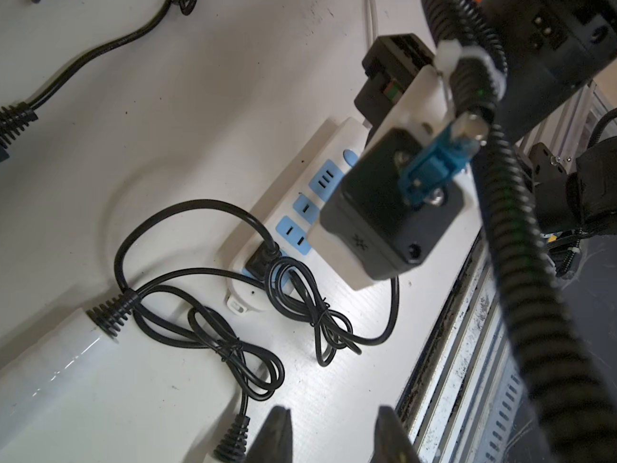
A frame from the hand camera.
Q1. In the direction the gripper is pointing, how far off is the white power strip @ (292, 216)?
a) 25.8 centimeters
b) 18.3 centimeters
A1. b)

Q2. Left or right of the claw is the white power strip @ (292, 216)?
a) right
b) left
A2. b)

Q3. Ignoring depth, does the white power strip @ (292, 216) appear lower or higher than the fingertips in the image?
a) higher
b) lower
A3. a)

